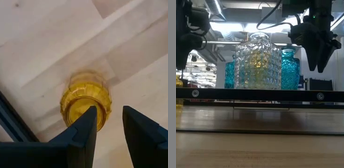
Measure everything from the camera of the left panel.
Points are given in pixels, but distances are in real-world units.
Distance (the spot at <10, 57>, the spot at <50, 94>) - 79 mm
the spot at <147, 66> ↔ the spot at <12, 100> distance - 214 mm
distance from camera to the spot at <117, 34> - 219 mm
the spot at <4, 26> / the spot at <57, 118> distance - 155 mm
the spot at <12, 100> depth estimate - 240 mm
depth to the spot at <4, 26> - 222 mm
